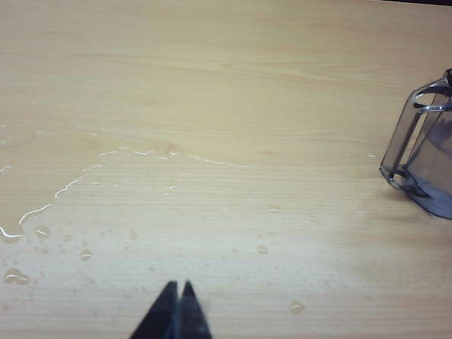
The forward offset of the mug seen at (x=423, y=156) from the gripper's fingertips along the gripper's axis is 18.1 centimetres.
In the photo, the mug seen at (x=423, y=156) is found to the right of the gripper.
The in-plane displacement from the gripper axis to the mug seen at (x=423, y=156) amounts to 17.5 centimetres right and 5.6 centimetres down.
